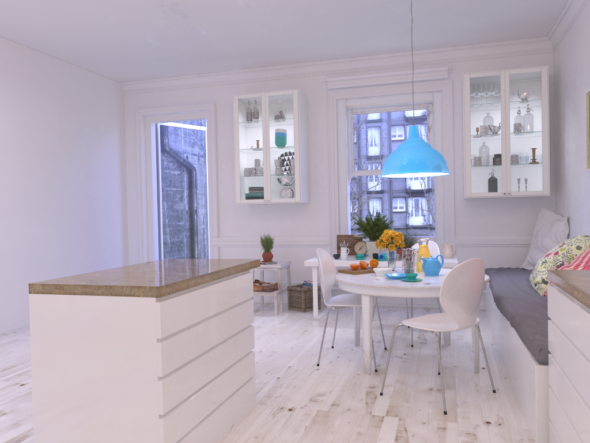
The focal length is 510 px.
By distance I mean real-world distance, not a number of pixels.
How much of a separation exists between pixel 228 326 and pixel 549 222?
156 inches

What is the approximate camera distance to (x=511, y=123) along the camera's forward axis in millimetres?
5253

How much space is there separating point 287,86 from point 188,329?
4.58 meters

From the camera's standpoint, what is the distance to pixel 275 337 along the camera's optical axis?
4613mm

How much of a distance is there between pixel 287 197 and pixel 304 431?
3586 mm

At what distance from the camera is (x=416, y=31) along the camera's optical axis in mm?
5185

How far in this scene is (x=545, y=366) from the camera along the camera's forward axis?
2.38m

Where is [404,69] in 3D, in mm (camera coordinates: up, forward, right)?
(1761, 5927, 1267)

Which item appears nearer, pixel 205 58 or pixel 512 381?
pixel 512 381

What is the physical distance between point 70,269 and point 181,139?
250 centimetres

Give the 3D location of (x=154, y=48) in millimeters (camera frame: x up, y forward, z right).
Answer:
(1871, 5541, -1521)

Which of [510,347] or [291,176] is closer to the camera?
[510,347]

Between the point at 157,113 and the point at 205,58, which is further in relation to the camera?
the point at 157,113

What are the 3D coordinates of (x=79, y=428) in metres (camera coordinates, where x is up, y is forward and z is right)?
(-0.89, 2.19, -0.92)

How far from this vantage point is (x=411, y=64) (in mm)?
5895

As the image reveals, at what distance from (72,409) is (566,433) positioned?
2032 mm

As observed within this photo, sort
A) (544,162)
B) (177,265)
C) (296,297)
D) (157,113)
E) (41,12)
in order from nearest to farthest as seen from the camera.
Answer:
(177,265)
(41,12)
(544,162)
(296,297)
(157,113)

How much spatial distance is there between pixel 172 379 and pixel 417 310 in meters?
4.03

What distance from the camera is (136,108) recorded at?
694 cm

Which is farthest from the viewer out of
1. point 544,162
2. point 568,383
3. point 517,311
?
point 544,162

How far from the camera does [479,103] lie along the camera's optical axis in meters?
5.34

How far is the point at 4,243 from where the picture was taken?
5.07 metres

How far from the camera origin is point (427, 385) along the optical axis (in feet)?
10.8
